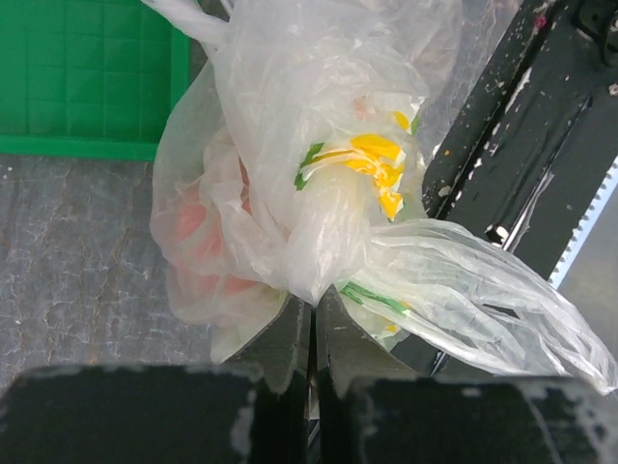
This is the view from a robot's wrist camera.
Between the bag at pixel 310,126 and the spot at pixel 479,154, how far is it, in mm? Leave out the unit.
284
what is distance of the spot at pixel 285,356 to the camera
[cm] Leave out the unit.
8.0
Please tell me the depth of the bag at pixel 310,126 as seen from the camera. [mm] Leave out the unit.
121
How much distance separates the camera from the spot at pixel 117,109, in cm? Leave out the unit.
33.0
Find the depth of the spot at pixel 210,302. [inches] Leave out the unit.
6.7
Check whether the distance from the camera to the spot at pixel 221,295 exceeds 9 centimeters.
yes
